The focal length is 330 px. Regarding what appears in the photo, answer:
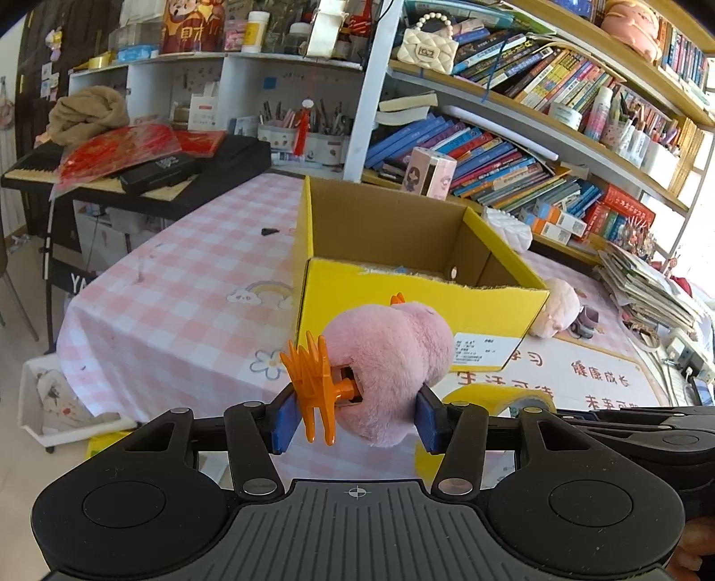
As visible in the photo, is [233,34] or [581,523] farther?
[233,34]

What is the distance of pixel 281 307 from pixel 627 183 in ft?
3.712

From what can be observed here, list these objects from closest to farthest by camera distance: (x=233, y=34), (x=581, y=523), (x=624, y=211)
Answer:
(x=581, y=523)
(x=233, y=34)
(x=624, y=211)

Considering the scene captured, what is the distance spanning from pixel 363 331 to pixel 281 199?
555 mm

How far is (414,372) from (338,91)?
997 mm

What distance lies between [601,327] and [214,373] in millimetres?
642

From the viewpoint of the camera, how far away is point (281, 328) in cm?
33.8

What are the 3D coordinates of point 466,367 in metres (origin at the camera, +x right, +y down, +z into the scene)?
(0.115, 0.063, 0.341)

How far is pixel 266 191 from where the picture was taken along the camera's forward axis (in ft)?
2.089

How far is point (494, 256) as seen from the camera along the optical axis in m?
0.382

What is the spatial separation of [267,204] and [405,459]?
494 mm

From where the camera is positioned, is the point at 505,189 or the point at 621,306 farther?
the point at 505,189

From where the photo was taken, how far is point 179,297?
0.337 m

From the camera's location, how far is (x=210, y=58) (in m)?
0.662

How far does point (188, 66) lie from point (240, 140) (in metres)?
0.556

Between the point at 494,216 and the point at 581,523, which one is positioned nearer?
the point at 581,523

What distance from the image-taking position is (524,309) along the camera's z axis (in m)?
0.299

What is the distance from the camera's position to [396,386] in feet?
0.395

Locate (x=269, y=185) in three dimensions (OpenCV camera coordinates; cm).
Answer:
(-19.5, -26.6, 67.0)

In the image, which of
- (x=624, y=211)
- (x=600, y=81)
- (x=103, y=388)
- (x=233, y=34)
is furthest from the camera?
(x=624, y=211)

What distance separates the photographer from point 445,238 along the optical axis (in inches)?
18.67

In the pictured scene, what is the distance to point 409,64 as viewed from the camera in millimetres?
567

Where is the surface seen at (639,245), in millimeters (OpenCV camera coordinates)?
(787, -177, 678)
